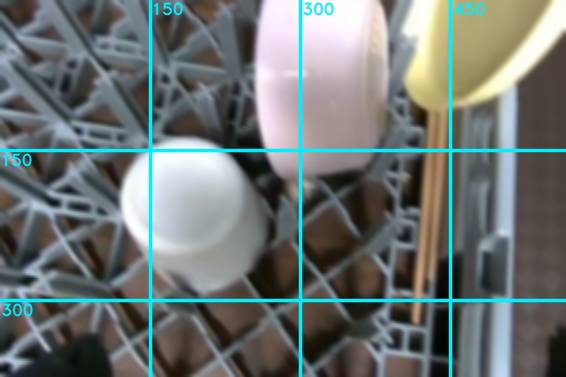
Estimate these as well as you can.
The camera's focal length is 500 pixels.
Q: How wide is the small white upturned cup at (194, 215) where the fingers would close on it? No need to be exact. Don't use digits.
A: Six centimetres.
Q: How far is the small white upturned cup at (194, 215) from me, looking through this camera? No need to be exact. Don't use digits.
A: Twenty-two centimetres.
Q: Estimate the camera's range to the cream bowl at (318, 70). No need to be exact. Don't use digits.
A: Twenty-four centimetres.
